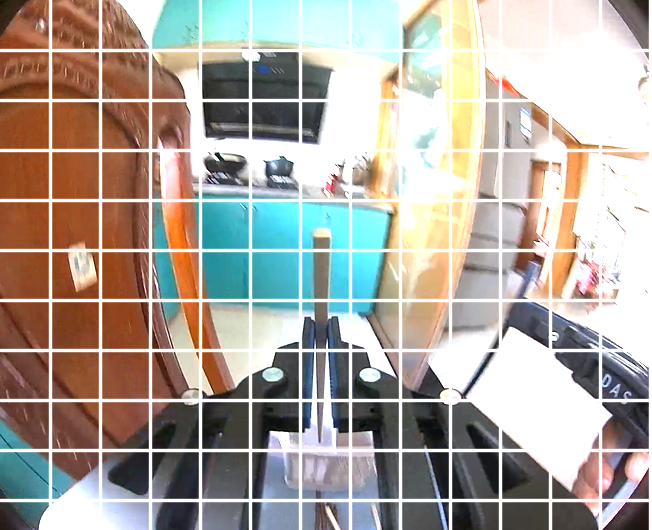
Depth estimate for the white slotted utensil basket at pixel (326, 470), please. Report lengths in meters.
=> approx. 0.29 m
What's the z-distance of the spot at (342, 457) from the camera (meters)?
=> approx. 0.27 m
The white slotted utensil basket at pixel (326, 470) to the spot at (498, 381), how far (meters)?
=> approx. 1.45 m
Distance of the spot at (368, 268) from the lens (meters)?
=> approx. 1.66 m
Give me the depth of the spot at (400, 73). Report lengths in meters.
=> approx. 1.41 m
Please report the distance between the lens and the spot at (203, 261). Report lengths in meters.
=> approx. 1.50 m
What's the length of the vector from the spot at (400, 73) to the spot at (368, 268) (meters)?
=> approx. 1.42 m
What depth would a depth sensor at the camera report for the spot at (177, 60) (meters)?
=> approx. 1.24 m
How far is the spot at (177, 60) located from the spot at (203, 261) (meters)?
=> approx. 1.57 m
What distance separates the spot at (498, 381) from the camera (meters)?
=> approx. 1.20 m
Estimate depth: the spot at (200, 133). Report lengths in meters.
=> approx. 1.66 m
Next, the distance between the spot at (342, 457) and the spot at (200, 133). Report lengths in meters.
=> approx. 2.13 m
